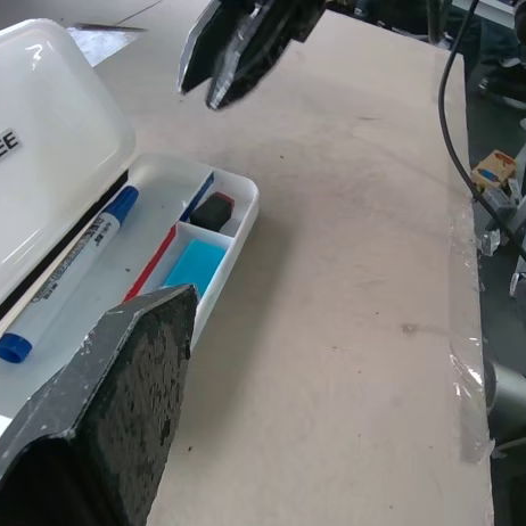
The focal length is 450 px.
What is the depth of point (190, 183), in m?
0.30
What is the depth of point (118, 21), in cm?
43.9
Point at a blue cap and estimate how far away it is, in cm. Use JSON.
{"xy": [14, 347], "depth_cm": 18.8}
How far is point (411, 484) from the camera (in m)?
0.20
